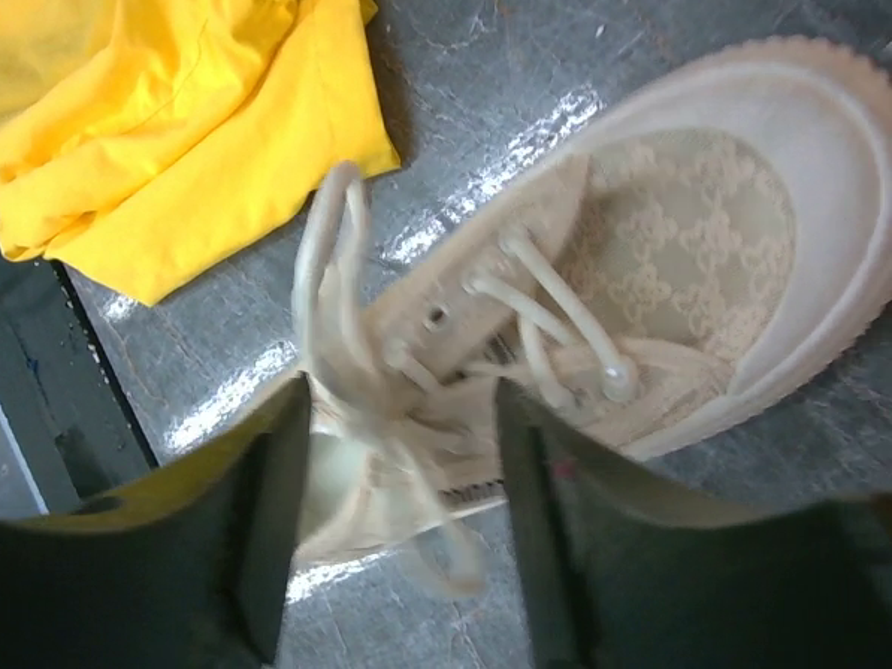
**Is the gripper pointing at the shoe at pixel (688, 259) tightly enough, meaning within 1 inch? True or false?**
False

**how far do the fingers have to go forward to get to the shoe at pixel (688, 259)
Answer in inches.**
1.4

